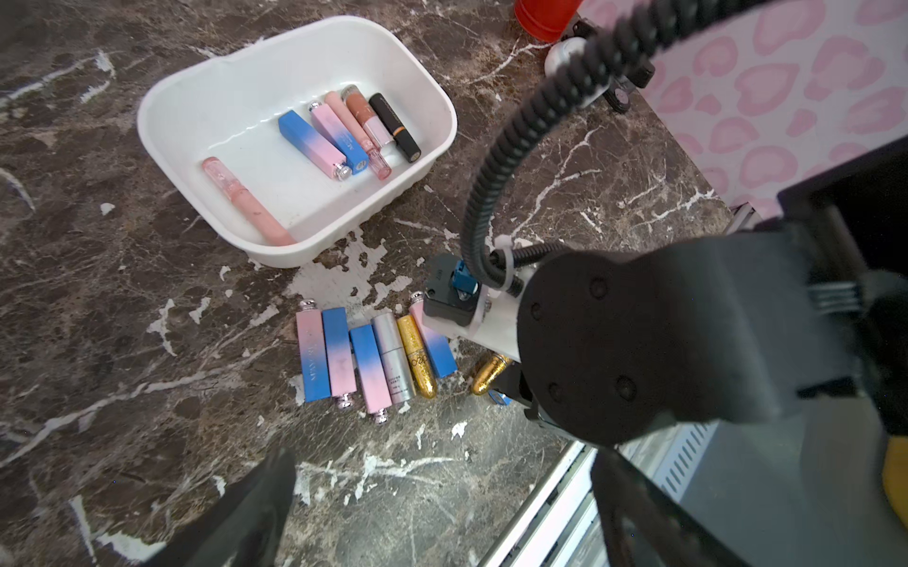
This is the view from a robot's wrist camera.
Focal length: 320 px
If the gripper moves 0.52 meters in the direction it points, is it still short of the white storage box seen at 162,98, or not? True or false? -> false
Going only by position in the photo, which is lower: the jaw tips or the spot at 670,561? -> In the photo, the spot at 670,561 appears lower than the jaw tips.
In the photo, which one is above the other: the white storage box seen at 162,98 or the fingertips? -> The white storage box seen at 162,98 appears above the fingertips in the photo.
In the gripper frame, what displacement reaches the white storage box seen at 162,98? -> The TCP reaches the white storage box seen at 162,98 after a tool-frame translation of 8.4 inches left, 3.8 inches up and 8.3 inches forward.
